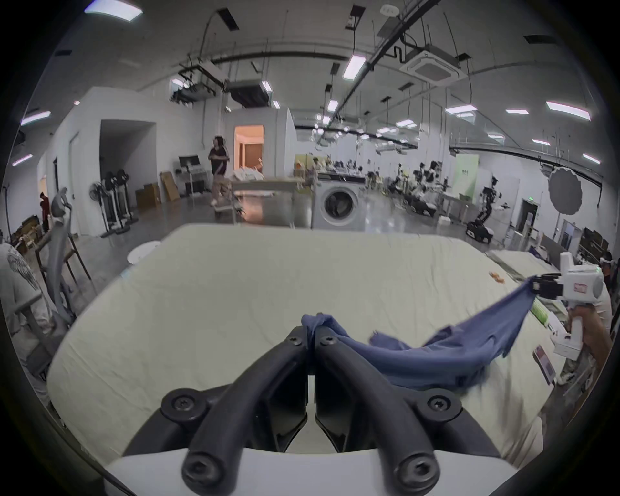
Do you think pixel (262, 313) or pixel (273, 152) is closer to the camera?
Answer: pixel (262, 313)
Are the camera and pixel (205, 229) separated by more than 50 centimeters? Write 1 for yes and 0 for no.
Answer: 1
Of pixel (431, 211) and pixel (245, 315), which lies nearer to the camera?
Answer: pixel (245, 315)
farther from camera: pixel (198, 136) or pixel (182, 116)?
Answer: pixel (198, 136)
